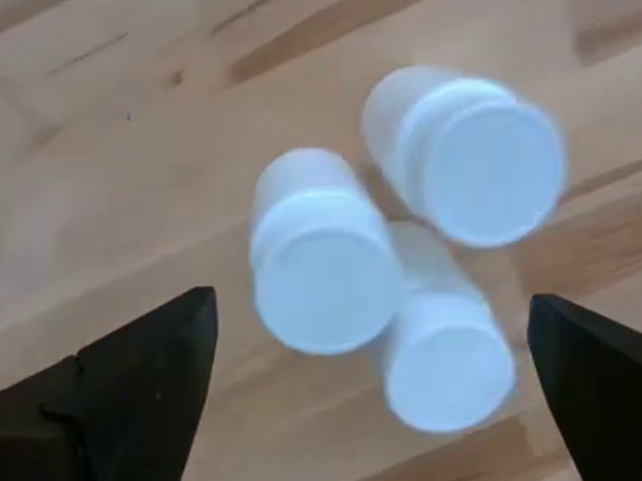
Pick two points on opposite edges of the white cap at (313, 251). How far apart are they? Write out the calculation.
Actual span ≈ 3.5 cm
Edge pixels: (250, 257), (391, 245)
Apparent span = √((391 - 250)² + (257 - 245)²) = 142 px
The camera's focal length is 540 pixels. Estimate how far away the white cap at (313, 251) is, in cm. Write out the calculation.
Depth = focal length × actual span / apparent span = 540 × 3.5 / 142 = 13.3 cm
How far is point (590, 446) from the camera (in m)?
0.087
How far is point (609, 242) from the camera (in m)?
0.219
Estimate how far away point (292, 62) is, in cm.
18.1
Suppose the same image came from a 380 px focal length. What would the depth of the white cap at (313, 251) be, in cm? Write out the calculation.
Depth = focal length × actual span / apparent span = 380 × 3.5 / 142 = 9.4 cm
